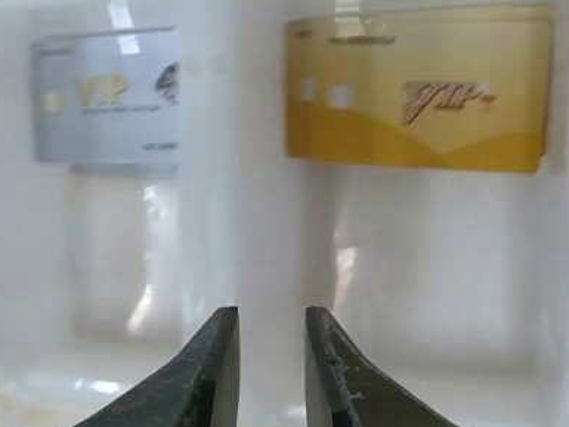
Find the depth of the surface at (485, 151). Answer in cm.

That's 23.3 cm.

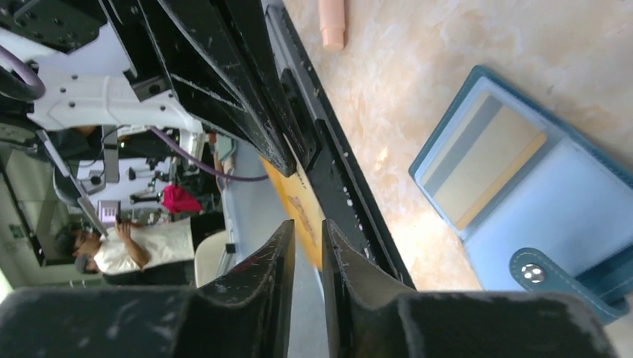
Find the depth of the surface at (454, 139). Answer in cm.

That's 23.7 cm.

